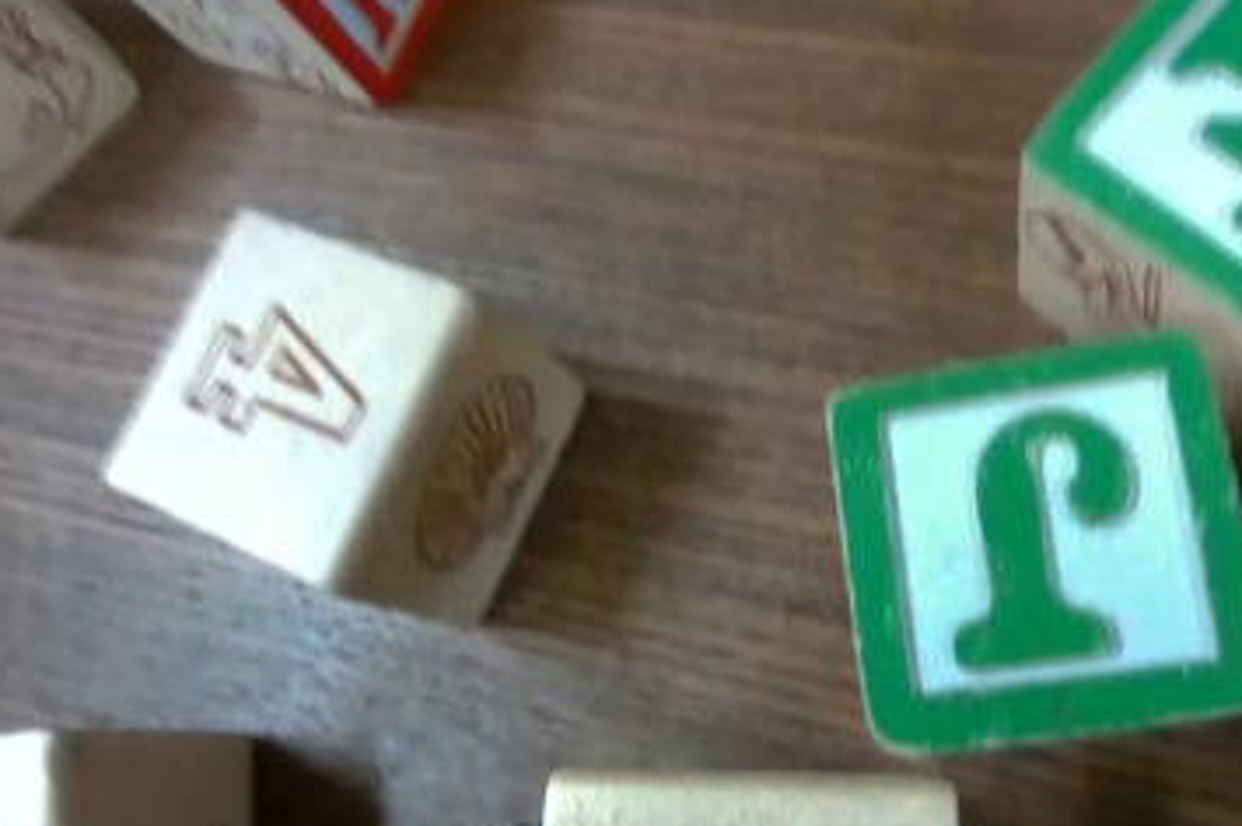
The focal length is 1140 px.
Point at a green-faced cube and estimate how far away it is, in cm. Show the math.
Pixel: (1054, 589)
Edge pixels: (849, 576), (1240, 517)
Span in pixels = √((1240 - 849)² + (576 - 517)²) = 395 px
Actual span ≈ 3.0 cm
Depth = focal length · actual span / span in pixels = 1140 · 3.0 / 395 = 8.7 cm
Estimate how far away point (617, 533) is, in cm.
12.8
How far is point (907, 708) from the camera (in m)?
0.087
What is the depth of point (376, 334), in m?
0.105
